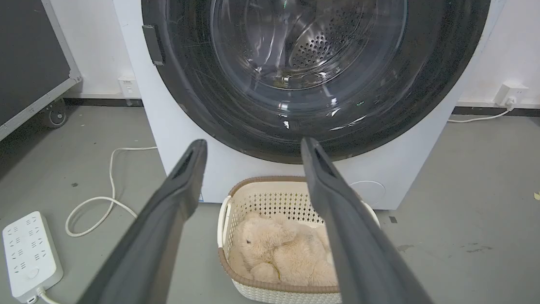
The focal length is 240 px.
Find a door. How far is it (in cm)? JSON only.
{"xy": [185, 85], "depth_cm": 40.8}
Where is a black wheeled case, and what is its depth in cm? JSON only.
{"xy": [1, 60], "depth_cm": 71.9}
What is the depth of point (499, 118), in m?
1.024
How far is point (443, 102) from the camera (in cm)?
43.3
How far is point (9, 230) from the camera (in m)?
0.600
